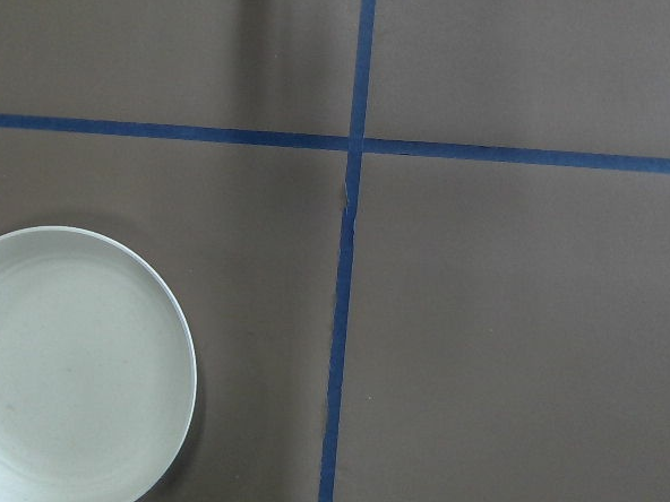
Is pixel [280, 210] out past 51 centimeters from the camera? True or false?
false
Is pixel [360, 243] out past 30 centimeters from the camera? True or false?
true
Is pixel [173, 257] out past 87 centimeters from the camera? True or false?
false
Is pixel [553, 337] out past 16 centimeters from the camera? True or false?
true
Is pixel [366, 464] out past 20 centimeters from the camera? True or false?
true
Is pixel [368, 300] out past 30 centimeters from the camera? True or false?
true
